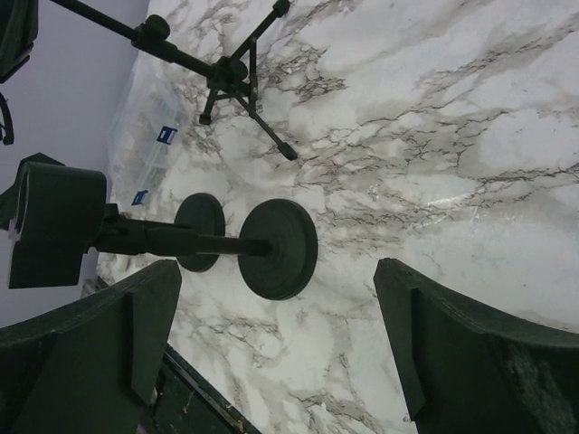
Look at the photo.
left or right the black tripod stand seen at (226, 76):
left
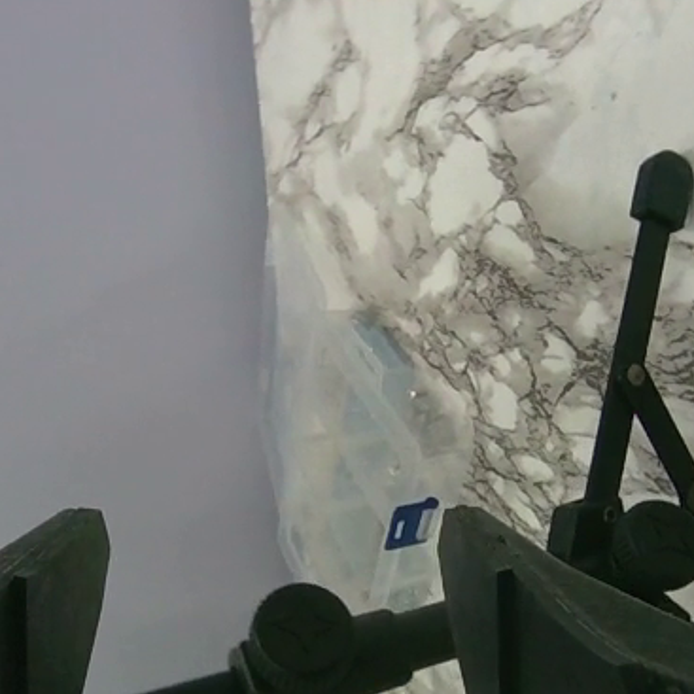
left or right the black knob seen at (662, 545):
right
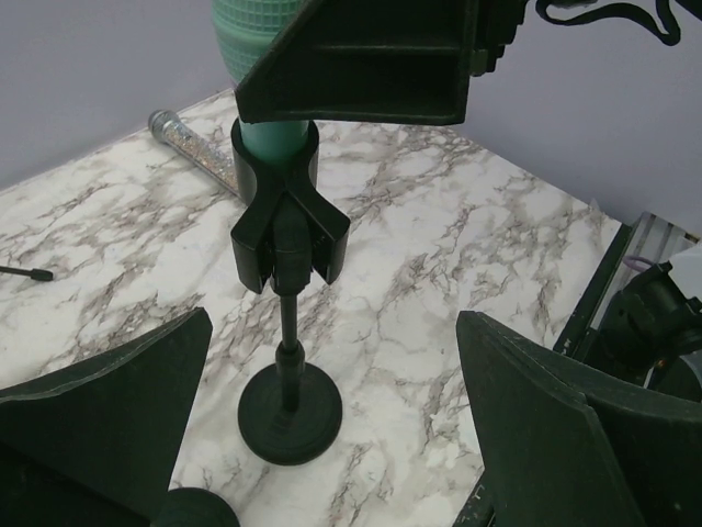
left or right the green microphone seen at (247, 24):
left
